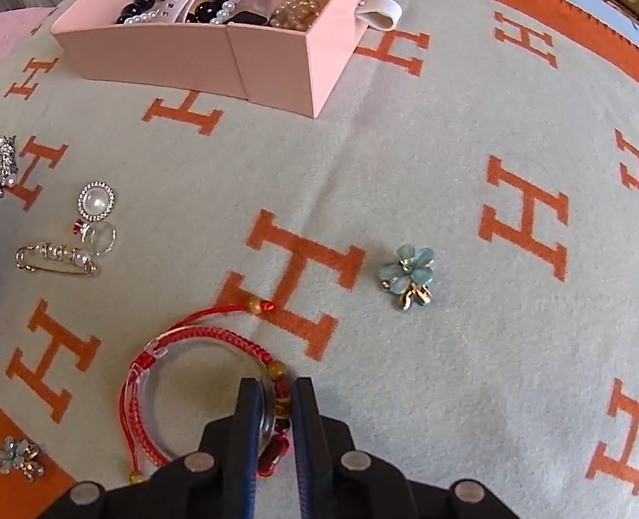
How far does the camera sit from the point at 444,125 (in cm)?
16.4

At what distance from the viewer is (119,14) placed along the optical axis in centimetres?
20.1

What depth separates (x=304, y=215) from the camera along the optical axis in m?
0.149

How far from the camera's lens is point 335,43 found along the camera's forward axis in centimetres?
15.2

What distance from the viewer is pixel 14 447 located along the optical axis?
108 mm

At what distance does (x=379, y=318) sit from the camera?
13.4 centimetres

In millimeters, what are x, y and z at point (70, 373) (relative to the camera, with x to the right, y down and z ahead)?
(-106, 48, 129)

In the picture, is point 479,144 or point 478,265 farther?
point 479,144

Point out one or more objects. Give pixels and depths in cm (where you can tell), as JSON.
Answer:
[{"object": "pearl safety pin", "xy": [56, 259], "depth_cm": 14.7}, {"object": "clear bangle", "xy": [206, 384]}, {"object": "pearl brooch", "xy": [96, 201], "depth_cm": 15.2}, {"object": "pink box", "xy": [211, 54], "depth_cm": 14.7}]

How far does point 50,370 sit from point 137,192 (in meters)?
0.093

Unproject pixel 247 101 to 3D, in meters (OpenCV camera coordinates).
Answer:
(-0.034, -0.080, 0.173)

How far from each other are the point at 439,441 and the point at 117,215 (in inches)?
6.51

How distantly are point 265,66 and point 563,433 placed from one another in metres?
0.196

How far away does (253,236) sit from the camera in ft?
0.482

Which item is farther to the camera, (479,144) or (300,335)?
(479,144)

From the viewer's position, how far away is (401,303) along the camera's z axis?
134 mm

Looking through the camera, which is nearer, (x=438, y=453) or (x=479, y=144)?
(x=438, y=453)

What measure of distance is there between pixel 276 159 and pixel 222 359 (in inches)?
3.44
